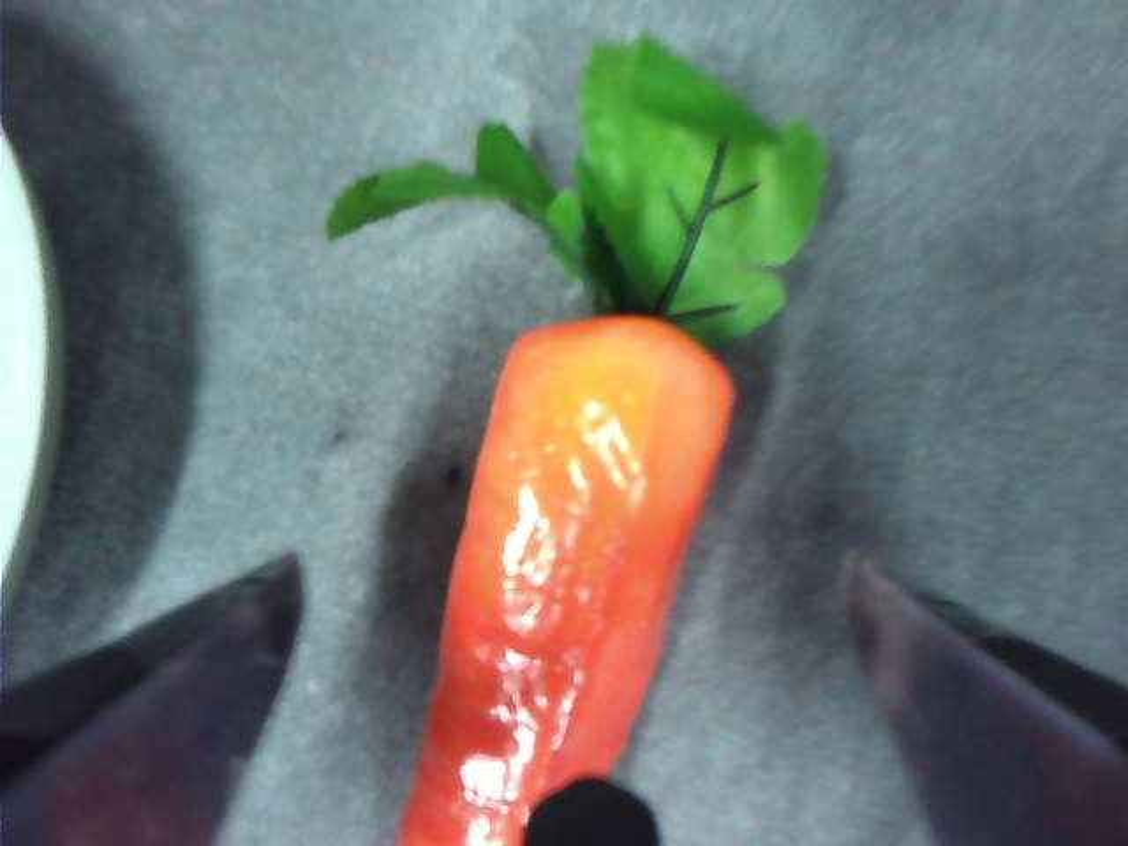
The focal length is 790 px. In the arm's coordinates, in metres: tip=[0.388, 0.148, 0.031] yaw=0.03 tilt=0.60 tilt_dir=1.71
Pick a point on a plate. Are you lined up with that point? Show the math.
Plate: at (29, 316)
Spot straight below the gripper: (577, 573)
Error right in the image ≈ -0.098 m
Error up in the image ≈ 0.045 m
Image right, in the arm's axes = (cos(yaw), sin(yaw)) = (cos(0.03), sin(0.03)) = (1.000, 0.030)
Image up, in the arm's axes = (-sin(yaw), cos(yaw)) = (-0.030, 1.000)
Move = error right * image right + error up * image up = -0.098 * (1.000, 0.030) + 0.045 * (-0.030, 1.000) = (-0.099, 0.042) m
Goal = tip + move = (0.388, 0.148) + (-0.099, 0.042) = (0.289, 0.190) m
Distance to move = sqrt((-0.099)^2 + 0.042^2) = 0.108 m
Lined up (within 0.02 m)? 0.108 >= 0.02, so no
